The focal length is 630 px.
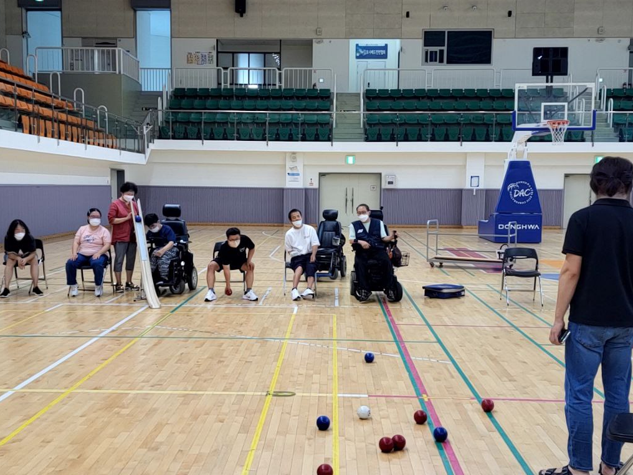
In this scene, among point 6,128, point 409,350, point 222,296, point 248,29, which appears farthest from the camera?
point 248,29

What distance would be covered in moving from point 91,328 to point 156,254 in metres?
2.10

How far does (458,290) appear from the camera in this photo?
10.6m

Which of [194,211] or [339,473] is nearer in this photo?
[339,473]

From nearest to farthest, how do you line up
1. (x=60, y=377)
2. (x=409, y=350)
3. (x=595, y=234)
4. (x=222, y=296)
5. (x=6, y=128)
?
(x=595, y=234), (x=60, y=377), (x=409, y=350), (x=222, y=296), (x=6, y=128)

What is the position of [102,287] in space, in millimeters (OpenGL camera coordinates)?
(-3544, -831, -10451)

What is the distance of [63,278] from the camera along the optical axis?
1199 centimetres

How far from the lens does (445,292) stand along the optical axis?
10434 millimetres

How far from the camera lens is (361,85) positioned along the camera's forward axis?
28279 mm

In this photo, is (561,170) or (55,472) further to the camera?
(561,170)

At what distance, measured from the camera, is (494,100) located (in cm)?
2570

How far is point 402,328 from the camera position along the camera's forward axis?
8.29m

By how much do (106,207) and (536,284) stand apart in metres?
16.8

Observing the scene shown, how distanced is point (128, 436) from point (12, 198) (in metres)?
14.7

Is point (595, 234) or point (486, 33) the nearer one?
point (595, 234)

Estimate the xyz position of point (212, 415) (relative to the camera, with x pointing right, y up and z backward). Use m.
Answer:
(-0.84, -1.42, -5.07)

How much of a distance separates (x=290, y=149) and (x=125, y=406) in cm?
1990

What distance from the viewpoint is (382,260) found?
9.85m

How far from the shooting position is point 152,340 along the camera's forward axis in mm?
7479

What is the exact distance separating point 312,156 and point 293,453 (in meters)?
21.9

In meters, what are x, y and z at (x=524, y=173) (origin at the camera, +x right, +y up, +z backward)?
(6.25, 1.92, -19.14)

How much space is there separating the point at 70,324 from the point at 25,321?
650 millimetres

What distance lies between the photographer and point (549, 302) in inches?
399
